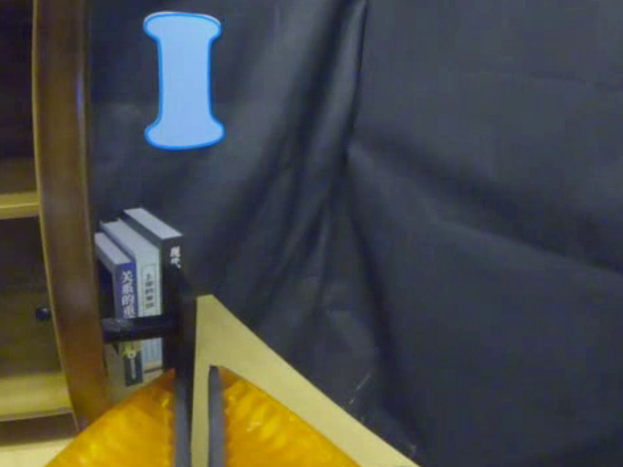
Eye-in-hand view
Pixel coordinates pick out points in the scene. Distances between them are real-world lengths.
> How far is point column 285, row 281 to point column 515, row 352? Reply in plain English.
Between point column 285, row 281 and point column 515, row 352, the distance is 626mm.
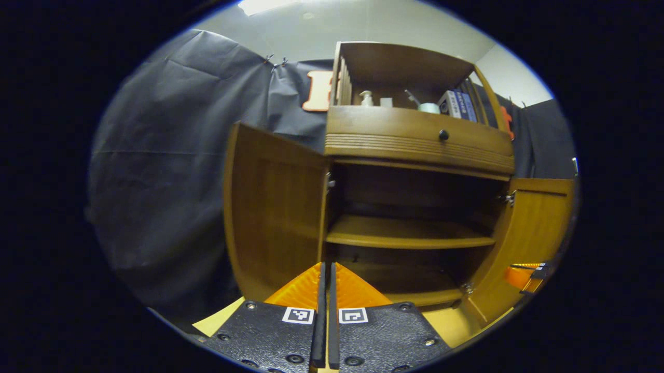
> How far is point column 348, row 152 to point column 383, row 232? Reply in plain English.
Between point column 348, row 152 and point column 383, row 232, the distance is 271mm.
